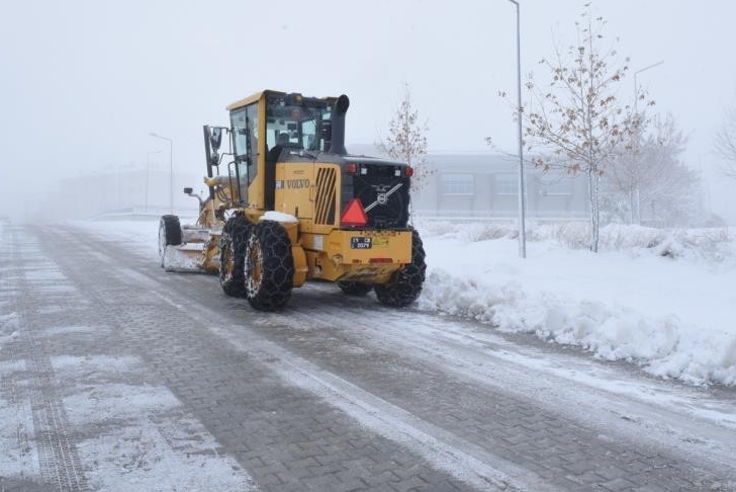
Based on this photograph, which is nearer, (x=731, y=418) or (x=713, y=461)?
(x=713, y=461)

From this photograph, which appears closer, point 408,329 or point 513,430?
point 513,430

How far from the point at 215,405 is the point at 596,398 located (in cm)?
301

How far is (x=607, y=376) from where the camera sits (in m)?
5.87

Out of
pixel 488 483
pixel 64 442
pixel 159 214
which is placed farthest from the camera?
pixel 159 214

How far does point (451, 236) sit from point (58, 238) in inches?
632

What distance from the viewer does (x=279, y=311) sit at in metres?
9.29

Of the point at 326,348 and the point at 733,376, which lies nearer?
the point at 733,376

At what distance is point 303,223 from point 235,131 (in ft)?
9.71

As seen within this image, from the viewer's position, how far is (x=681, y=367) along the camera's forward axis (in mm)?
5881

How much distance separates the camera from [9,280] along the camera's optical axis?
40.1 ft

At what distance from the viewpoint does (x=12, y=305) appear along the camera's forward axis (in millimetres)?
9494

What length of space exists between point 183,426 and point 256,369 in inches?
61.6

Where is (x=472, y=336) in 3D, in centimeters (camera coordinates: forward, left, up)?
(757, -122, -105)

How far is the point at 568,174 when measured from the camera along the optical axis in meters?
14.7

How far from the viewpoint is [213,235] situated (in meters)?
13.1

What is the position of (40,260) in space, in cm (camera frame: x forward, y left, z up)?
(1630, 810, -35)

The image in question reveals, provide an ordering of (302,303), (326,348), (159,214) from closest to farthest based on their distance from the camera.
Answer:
(326,348) → (302,303) → (159,214)

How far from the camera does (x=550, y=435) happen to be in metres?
4.38

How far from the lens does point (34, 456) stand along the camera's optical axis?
4.08 meters

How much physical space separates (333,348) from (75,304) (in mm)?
4777

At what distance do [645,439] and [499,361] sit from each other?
83.6 inches

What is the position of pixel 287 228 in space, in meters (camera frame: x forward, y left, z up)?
(9.49, 1.17, 0.26)
